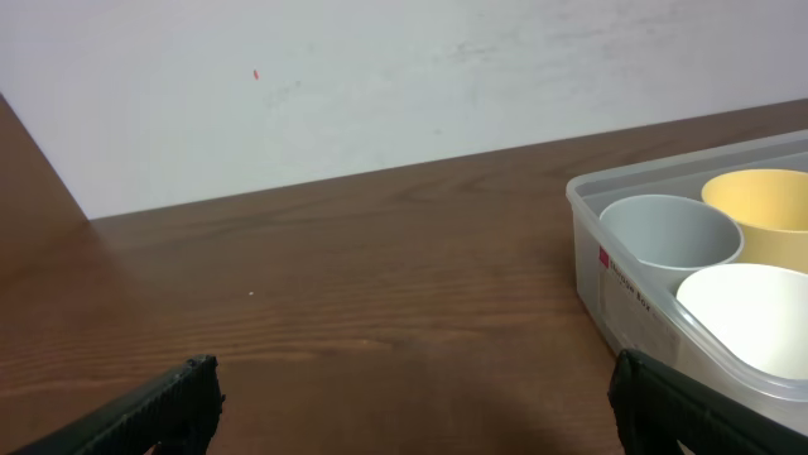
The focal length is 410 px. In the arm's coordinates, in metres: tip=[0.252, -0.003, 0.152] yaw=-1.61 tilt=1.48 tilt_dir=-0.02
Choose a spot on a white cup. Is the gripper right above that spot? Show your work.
White cup: at (745, 315)
Where the gripper would land: below the picture
Error right in the picture ≈ 0.144 m
Error up in the picture ≈ 0.074 m
Picture right, in the arm's axes = (cos(yaw), sin(yaw)) = (cos(-1.61), sin(-1.61)) = (-0.039, -0.999)
Picture up, in the arm's axes = (-sin(yaw), cos(yaw)) = (0.999, -0.039)
Move = error right · picture right + error up · picture up = 0.144 · (-0.039, -0.999) + 0.074 · (0.999, -0.039) = (0.068, -0.147) m
Goal = tip + move = (0.252, -0.003) + (0.068, -0.147) = (0.320, -0.150) m
Distance to move = √(0.068² + (-0.147)²) = 0.162 m
Lined up (within 0.02 m)? 0.162 ≥ 0.02, so no
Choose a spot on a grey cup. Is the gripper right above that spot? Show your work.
Grey cup: at (668, 230)
Where the gripper would land: below the picture
Error right in the picture ≈ 0.162 m
Error up in the picture ≈ 0.167 m
Picture right, in the arm's axes = (cos(yaw), sin(yaw)) = (cos(-1.61), sin(-1.61)) = (-0.039, -0.999)
Picture up, in the arm's axes = (-sin(yaw), cos(yaw)) = (0.999, -0.039)
Move = error right · picture right + error up · picture up = 0.162 · (-0.039, -0.999) + 0.167 · (0.999, -0.039) = (0.161, -0.168) m
Goal = tip + move = (0.252, -0.003) + (0.161, -0.168) = (0.413, -0.171) m
Distance to move = √(0.161² + (-0.168)²) = 0.233 m
Lined up (within 0.02 m)? 0.233 ≥ 0.02, so no
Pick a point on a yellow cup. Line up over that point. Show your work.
Yellow cup: at (761, 207)
Where the gripper would land: below the picture
Error right in the picture ≈ 0.226 m
Error up in the picture ≈ 0.176 m
Picture right, in the arm's axes = (cos(yaw), sin(yaw)) = (cos(-1.61), sin(-1.61)) = (-0.039, -0.999)
Picture up, in the arm's axes = (-sin(yaw), cos(yaw)) = (0.999, -0.039)
Move = error right · picture right + error up · picture up = 0.226 · (-0.039, -0.999) + 0.176 · (0.999, -0.039) = (0.167, -0.233) m
Goal = tip + move = (0.252, -0.003) + (0.167, -0.233) = (0.419, -0.236) m
Distance to move = √(0.167² + (-0.233)²) = 0.287 m
Lined up before the move (within 0.02 m)? 0.287 ≥ 0.02, so no
